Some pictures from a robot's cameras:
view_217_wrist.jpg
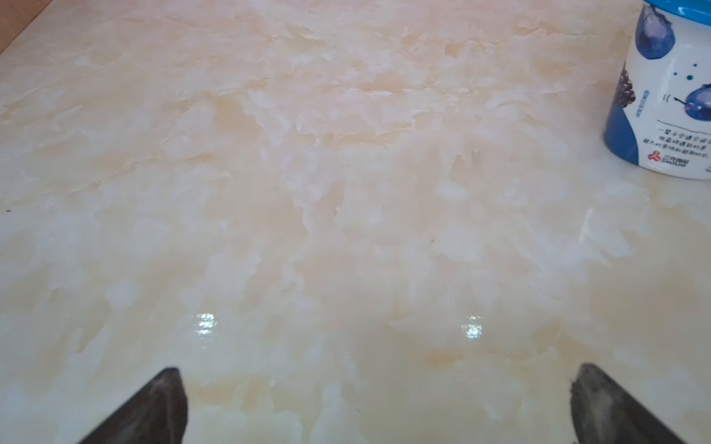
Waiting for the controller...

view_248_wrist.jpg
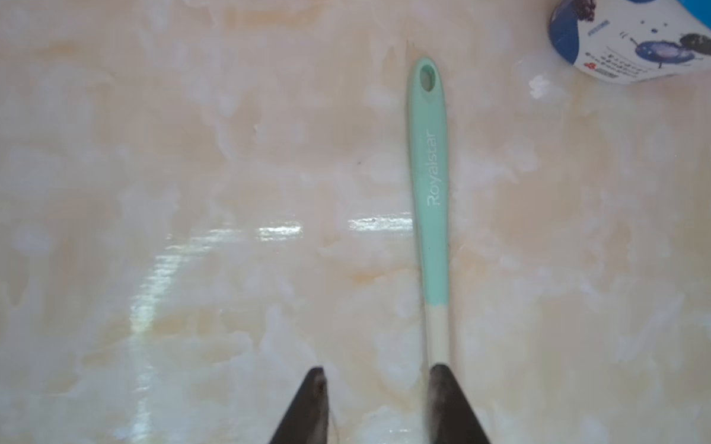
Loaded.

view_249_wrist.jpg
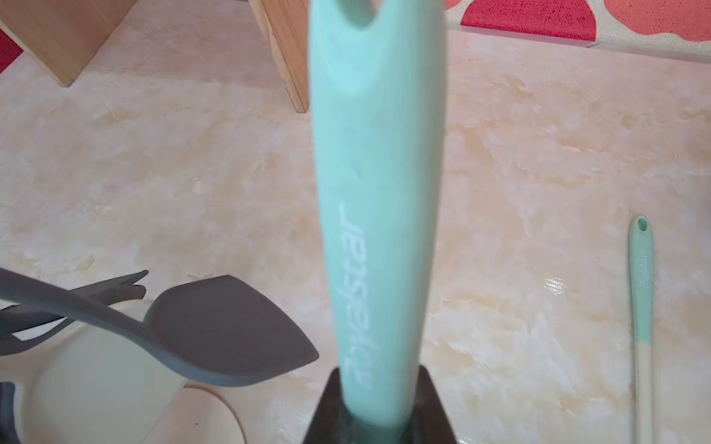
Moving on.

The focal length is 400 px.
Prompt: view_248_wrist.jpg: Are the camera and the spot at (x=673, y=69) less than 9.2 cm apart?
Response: No.

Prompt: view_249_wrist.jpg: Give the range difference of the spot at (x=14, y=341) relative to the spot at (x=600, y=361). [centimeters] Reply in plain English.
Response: Looks like -12.2 cm.

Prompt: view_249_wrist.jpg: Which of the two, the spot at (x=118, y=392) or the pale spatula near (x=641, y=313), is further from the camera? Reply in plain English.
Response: the pale spatula near (x=641, y=313)

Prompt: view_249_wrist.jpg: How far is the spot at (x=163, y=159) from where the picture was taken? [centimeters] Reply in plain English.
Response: Its depth is about 51.3 cm.

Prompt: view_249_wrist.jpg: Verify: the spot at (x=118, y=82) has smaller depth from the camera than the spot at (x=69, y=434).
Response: No.

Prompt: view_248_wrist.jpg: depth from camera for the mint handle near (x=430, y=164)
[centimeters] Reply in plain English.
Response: 20.2 cm from the camera.

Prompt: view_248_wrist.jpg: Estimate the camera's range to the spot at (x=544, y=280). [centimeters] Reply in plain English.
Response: 21.5 cm from the camera.

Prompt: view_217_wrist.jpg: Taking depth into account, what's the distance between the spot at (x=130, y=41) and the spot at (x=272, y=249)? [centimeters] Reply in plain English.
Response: Somewhere around 25.4 cm.

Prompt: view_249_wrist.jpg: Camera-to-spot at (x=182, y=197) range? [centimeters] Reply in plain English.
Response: The spot at (x=182, y=197) sits about 48.5 cm away.

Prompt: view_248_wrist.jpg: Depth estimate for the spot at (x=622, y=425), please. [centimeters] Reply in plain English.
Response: 22.3 cm or so.

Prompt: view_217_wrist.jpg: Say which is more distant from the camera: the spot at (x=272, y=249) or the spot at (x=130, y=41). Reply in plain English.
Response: The spot at (x=130, y=41) sits farther back.

